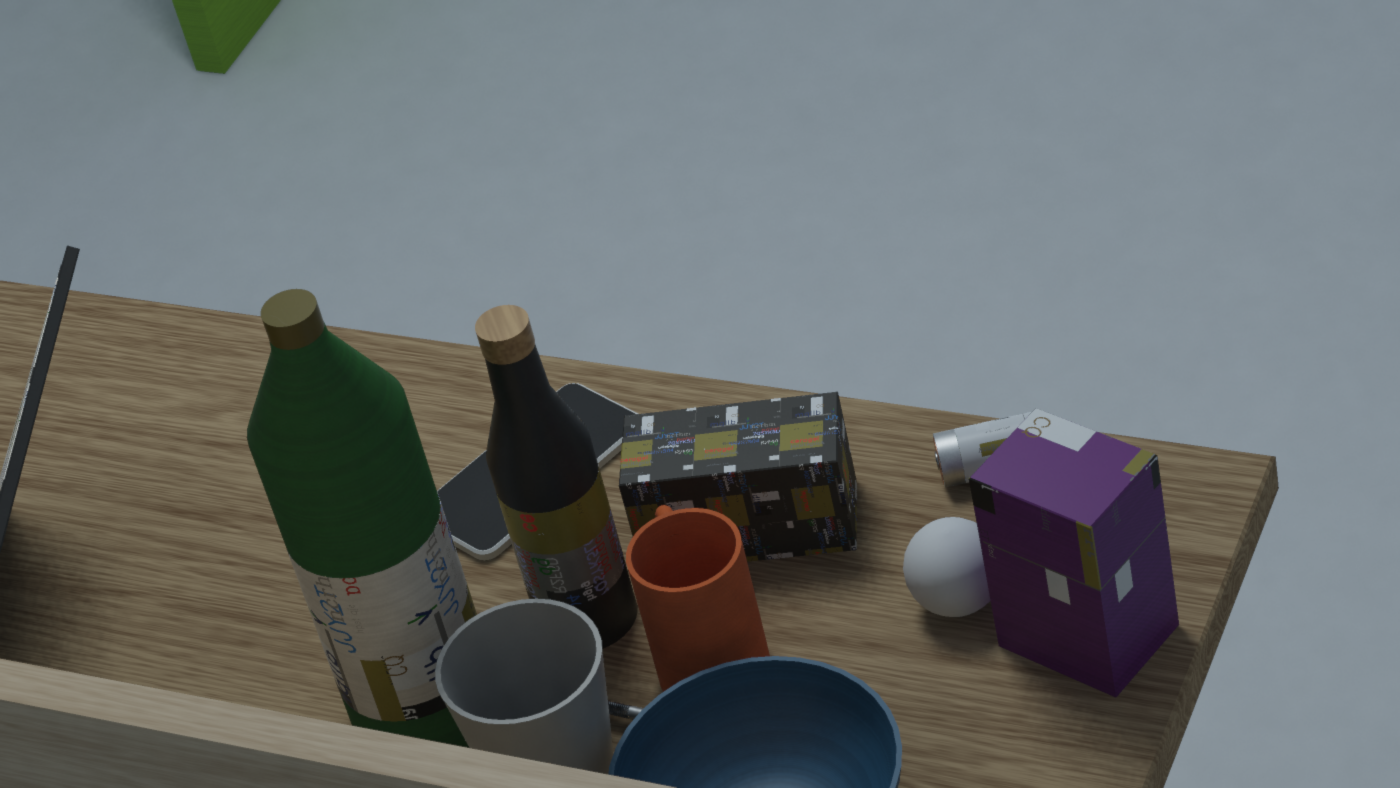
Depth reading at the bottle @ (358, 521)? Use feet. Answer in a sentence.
The estimated depth of the bottle @ (358, 521) from the camera is 6 ft.
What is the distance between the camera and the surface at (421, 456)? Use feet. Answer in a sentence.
The z-distance from the camera to the surface at (421, 456) is 6 ft.
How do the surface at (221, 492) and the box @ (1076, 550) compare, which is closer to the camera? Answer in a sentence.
Of the box @ (1076, 550) and the surface at (221, 492), the one nearer the lens is the box @ (1076, 550).
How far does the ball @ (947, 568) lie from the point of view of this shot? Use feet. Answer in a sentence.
The z-distance from the camera to the ball @ (947, 568) is 6 ft.
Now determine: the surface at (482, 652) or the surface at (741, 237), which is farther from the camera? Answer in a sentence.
Ranking the surface at (482, 652) and the surface at (741, 237) by depth, the farther comes out as the surface at (741, 237).
